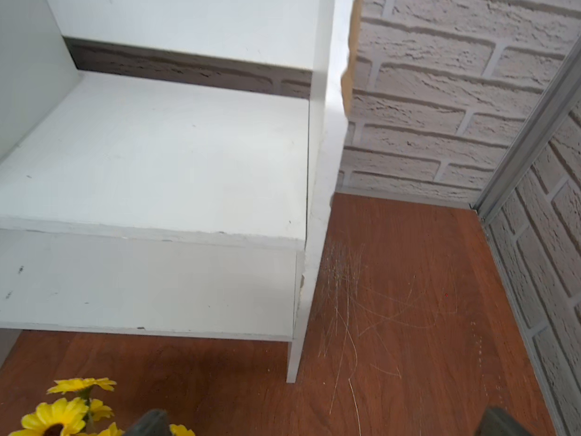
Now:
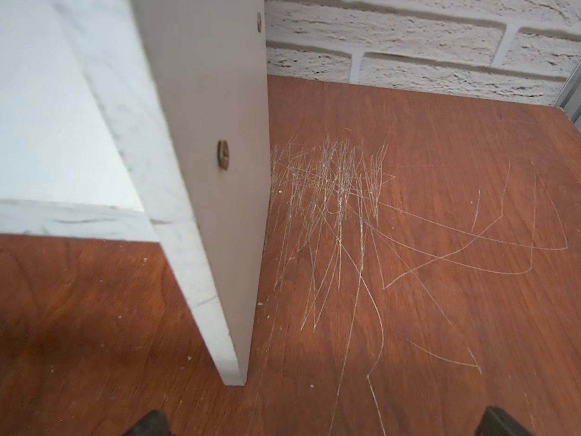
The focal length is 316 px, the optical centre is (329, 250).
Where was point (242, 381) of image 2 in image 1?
[294, 381]
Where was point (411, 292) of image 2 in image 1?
[371, 338]
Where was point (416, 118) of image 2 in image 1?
[382, 222]
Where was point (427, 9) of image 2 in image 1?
[391, 151]
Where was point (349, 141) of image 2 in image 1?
[341, 240]
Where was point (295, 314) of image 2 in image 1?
[315, 349]
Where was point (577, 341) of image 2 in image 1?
[449, 363]
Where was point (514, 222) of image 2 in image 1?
[430, 296]
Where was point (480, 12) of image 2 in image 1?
[424, 154]
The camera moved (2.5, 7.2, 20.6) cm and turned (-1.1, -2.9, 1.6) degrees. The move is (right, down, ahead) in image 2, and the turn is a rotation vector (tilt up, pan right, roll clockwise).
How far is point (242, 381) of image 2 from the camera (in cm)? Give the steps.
In image 1: (294, 381)
Lens distortion: small, but non-square pixels can throw off triangulation
Depth ~ 15.4 cm
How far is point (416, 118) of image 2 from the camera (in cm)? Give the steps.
In image 1: (382, 222)
Lens distortion: small, but non-square pixels can throw off triangulation
Depth ~ 33.7 cm
